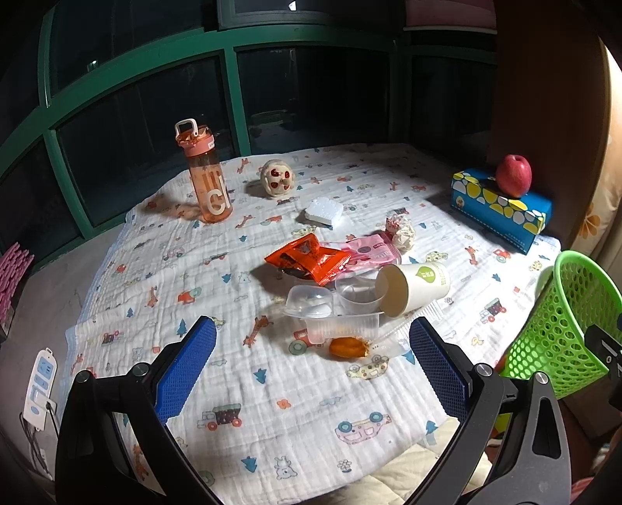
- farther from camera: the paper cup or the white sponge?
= white sponge
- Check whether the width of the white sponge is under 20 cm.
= Yep
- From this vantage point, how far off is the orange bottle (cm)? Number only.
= 38
